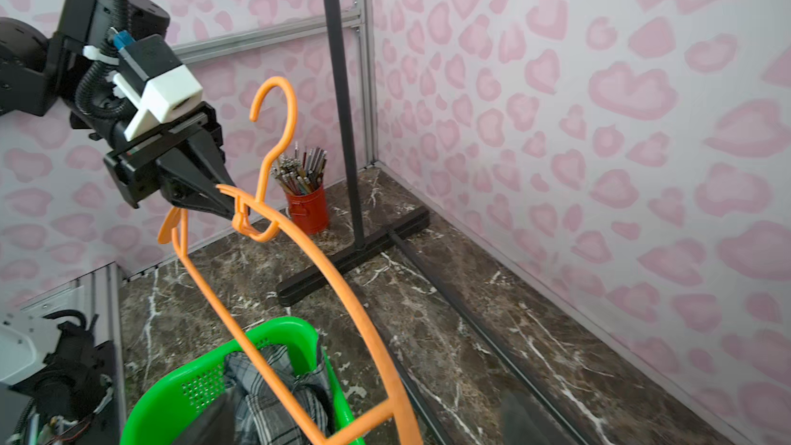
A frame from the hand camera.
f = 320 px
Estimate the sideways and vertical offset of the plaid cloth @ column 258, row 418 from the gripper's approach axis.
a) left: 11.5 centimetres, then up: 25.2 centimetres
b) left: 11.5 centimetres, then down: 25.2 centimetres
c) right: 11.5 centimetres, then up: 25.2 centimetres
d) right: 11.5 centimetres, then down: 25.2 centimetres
b) left: 11.5 centimetres, then down: 25.2 centimetres
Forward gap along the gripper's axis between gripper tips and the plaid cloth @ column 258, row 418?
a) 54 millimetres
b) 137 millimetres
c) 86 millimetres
b) 137 millimetres
